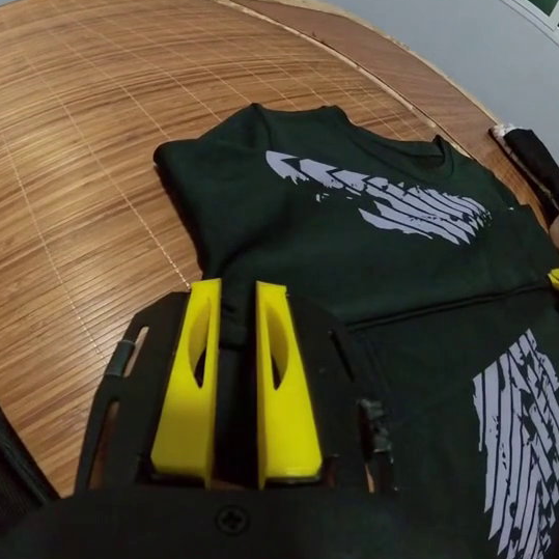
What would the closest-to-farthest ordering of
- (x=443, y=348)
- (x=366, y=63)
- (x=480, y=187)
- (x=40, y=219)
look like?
(x=40, y=219) < (x=443, y=348) < (x=480, y=187) < (x=366, y=63)

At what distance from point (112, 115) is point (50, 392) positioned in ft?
0.904

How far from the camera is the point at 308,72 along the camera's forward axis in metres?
0.441

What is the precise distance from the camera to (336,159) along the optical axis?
0.312 meters

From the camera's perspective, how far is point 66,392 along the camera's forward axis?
0.132m

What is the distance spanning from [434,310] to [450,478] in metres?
0.149

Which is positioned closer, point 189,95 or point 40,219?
point 40,219

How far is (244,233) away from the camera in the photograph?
21.3 cm

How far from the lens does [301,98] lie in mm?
376

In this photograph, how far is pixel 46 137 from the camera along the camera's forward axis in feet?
0.693

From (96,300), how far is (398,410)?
228 mm

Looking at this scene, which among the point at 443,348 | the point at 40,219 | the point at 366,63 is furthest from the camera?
the point at 366,63

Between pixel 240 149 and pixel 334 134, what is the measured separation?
14.7 cm

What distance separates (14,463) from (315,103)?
1.629ft

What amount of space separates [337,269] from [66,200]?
22.6 centimetres

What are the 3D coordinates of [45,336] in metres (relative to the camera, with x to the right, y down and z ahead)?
(-0.143, 0.034, 0.140)

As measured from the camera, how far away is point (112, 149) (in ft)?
0.749

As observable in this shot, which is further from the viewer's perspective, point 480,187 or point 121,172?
point 480,187

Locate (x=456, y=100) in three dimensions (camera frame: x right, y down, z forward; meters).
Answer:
(0.622, -0.601, 0.798)

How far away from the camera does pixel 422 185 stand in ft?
1.175

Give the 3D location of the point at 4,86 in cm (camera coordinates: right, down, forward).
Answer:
(-35.9, -27.6, 23.0)

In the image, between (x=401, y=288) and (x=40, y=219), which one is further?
(x=401, y=288)

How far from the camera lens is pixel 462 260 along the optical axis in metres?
0.313
